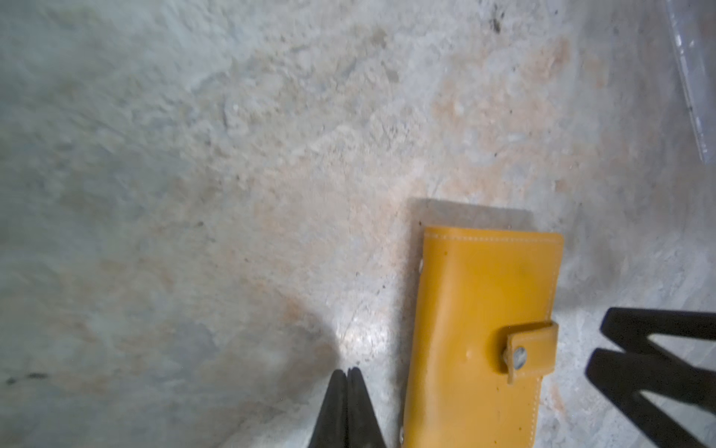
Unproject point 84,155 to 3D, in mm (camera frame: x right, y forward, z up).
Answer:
(-73, 69, 21)

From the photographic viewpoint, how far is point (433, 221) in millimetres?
108

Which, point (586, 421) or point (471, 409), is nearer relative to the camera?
point (471, 409)

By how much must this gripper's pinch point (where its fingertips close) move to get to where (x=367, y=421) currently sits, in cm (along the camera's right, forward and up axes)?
(0.5, -2.8, 0.4)

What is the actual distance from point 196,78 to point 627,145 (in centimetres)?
22.3

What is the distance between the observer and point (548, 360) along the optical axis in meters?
0.118

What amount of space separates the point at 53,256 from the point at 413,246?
11.5 cm

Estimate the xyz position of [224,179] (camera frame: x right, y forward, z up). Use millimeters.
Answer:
(-40, 81, 17)

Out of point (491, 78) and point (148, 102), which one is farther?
point (491, 78)

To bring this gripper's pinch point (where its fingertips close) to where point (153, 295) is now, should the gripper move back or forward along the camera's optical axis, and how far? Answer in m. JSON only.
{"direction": "back", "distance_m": 0.018}

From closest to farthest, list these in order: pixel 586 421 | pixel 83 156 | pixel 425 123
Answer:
pixel 83 156, pixel 425 123, pixel 586 421

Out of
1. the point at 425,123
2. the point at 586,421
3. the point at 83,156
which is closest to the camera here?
the point at 83,156

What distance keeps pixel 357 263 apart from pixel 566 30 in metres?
0.150

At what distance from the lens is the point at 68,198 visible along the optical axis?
6.9 centimetres

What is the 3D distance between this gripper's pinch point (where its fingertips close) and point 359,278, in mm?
35

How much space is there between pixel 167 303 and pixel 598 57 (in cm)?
22.5

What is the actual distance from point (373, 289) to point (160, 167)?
82 millimetres

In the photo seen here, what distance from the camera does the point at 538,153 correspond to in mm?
125

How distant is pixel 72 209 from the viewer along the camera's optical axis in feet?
0.228

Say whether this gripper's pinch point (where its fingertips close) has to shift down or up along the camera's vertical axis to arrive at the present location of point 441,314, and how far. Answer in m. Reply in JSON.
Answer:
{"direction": "up", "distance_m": 0.022}

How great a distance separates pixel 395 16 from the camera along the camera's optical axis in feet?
0.310

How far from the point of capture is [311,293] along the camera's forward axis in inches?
3.68

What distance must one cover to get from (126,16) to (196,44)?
0.68 inches

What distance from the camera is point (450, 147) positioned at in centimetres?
10.8

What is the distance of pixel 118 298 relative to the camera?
0.075 meters

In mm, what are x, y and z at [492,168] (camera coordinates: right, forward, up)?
(67, 116, 29)
